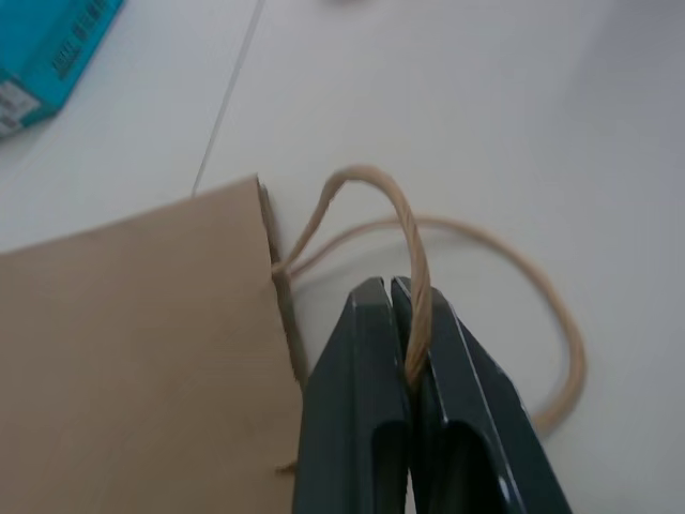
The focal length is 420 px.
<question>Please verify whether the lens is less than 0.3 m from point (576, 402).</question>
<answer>yes</answer>
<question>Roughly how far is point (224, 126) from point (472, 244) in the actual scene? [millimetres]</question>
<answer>around 175 mm</answer>
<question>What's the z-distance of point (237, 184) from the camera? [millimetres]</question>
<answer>around 191 mm</answer>
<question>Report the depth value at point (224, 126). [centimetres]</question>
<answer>around 25.6 cm</answer>
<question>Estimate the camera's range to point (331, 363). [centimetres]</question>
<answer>around 6.6 cm</answer>
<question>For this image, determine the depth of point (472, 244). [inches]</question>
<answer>around 6.0 in</answer>
